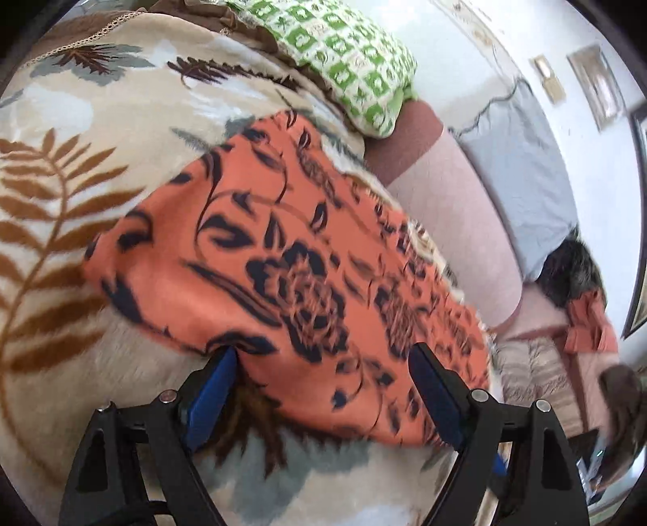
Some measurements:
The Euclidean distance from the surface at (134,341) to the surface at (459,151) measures 680mm.
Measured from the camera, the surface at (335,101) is 327mm away.
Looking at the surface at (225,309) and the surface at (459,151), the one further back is the surface at (459,151).
